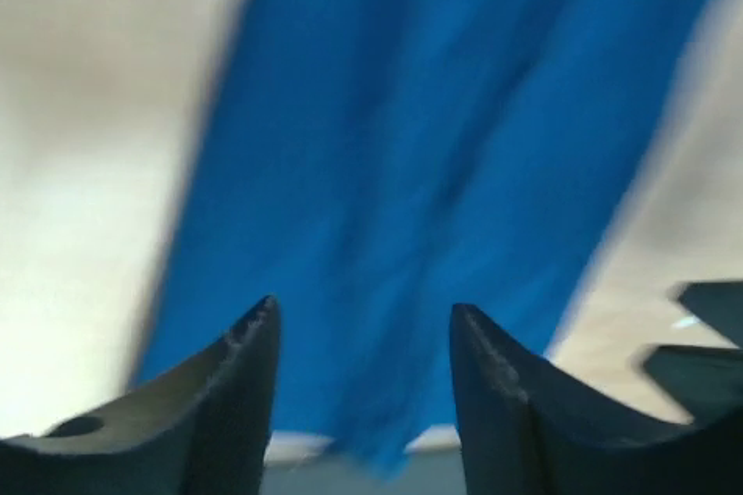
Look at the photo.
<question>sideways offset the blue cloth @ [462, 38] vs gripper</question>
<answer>right by 0.032 m</answer>
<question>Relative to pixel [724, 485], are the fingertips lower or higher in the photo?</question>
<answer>higher</answer>
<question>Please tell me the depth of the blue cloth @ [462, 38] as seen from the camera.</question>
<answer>about 0.211 m</answer>
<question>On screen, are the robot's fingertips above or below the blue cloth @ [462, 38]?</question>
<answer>below</answer>
